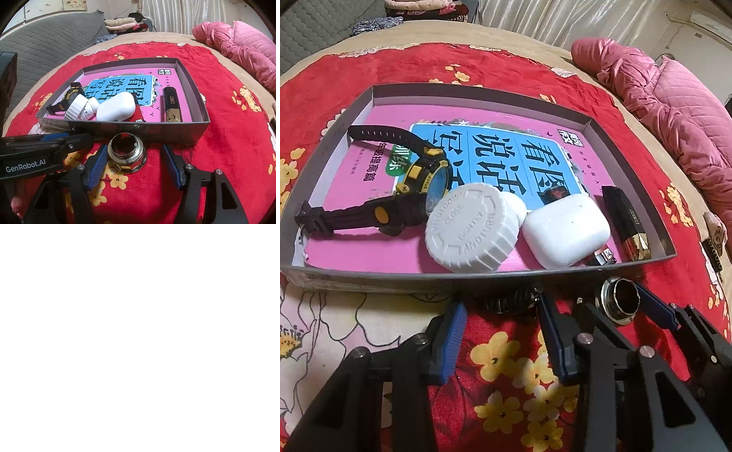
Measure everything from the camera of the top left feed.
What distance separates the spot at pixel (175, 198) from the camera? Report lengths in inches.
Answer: 3.2 in.
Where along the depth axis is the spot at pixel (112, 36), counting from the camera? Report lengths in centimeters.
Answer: 112.0 cm.
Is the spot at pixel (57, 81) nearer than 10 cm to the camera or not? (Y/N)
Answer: N.
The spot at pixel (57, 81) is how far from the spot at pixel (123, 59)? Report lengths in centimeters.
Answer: 29.1 cm.
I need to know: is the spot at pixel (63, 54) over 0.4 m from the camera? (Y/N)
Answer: Y.
